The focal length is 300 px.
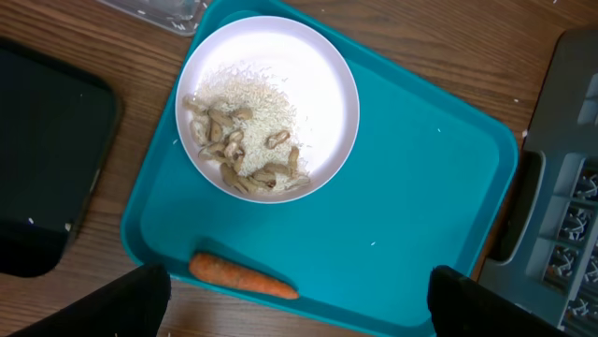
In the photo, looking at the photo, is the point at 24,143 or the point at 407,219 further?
the point at 407,219

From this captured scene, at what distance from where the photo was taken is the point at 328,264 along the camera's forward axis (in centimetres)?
36.3

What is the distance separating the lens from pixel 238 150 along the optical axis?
0.990ft

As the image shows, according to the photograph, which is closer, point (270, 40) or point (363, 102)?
point (270, 40)

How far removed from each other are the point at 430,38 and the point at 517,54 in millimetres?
128

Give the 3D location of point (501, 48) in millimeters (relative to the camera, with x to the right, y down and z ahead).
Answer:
(255, -153, 380)

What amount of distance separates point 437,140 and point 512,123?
0.116 metres

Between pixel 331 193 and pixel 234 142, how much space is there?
12.7 cm

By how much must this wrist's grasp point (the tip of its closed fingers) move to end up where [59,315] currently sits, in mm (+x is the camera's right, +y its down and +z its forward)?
(-47, -5, -35)

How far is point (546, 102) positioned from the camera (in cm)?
39.0

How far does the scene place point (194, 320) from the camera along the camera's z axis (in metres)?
0.338

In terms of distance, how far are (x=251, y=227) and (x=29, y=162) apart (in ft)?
0.721

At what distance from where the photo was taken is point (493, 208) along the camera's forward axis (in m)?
0.390

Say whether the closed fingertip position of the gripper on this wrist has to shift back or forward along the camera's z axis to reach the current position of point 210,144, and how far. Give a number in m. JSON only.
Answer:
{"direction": "forward", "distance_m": 0.209}

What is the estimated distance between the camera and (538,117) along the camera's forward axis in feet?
1.299

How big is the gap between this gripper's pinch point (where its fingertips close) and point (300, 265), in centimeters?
27.1

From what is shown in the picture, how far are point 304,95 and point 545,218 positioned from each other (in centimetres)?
32.2

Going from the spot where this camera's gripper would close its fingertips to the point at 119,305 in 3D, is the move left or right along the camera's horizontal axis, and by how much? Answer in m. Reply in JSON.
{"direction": "left", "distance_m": 0.041}

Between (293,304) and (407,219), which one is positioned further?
(407,219)

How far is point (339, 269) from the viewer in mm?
367

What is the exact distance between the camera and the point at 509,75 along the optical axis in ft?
1.271

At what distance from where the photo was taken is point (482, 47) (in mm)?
374

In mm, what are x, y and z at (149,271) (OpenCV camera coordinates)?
(-42, 28, 84)

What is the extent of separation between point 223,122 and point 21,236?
0.730 ft

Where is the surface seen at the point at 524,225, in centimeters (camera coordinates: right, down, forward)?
(28.5, 7.0, 38.1)
